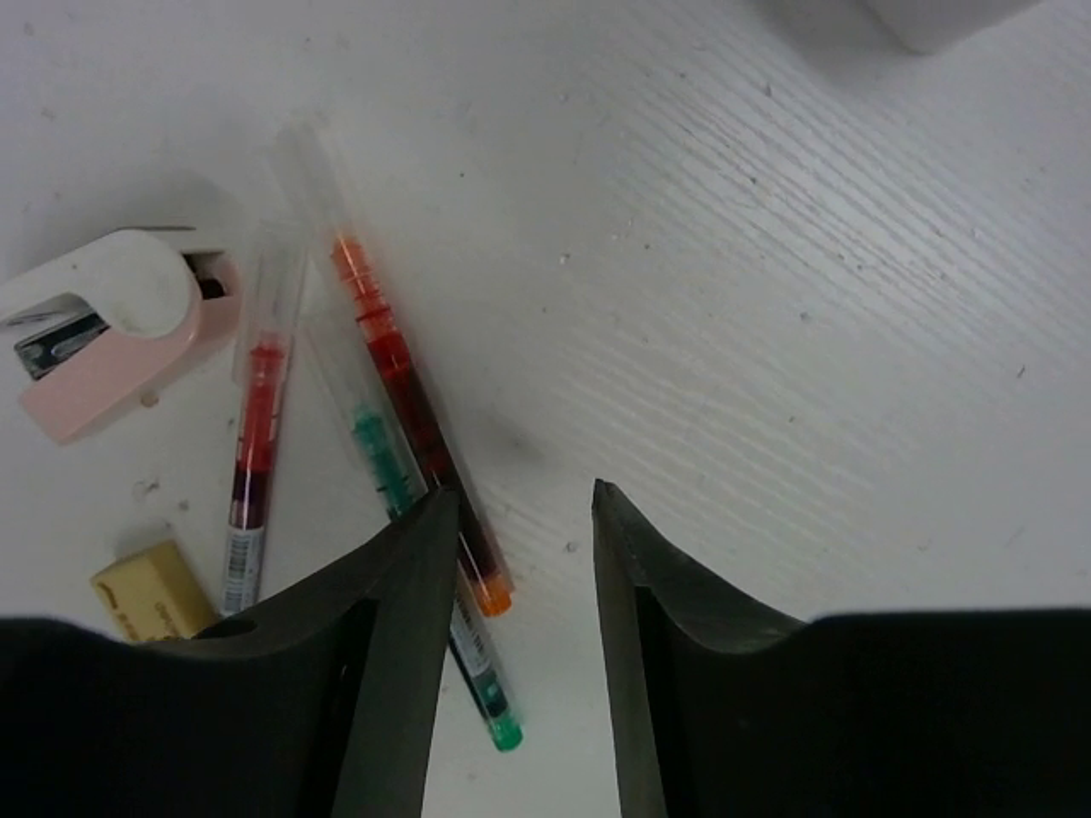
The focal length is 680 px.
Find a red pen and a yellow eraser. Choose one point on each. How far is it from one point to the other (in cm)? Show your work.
Red pen: pixel (270, 307), depth ≈ 18.3 cm
Yellow eraser: pixel (149, 592), depth ≈ 19.6 cm
Gap across the image ≈ 9.1 cm
Depth gap = 19.6 - 18.3 = 1.3 cm
Total distance = √(gap across the image² + depth gap²) = √(9.1² + 1.3²) = 9.2 cm
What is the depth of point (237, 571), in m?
0.196
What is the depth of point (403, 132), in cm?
17.1
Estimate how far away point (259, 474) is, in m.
0.189
